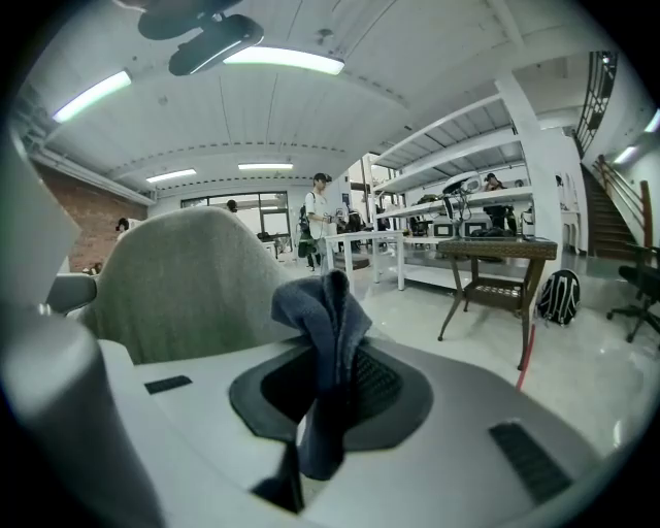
Q1. Estimate the distance from the camera to point (356, 193). Round it.
A1. 20 feet

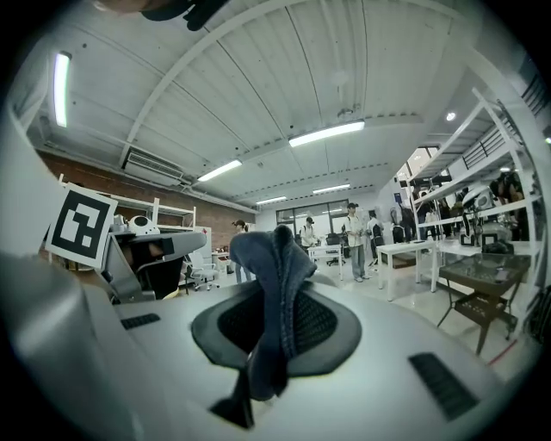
Q2. Estimate the distance from the camera to point (225, 276). Round it.
A2. 12 feet

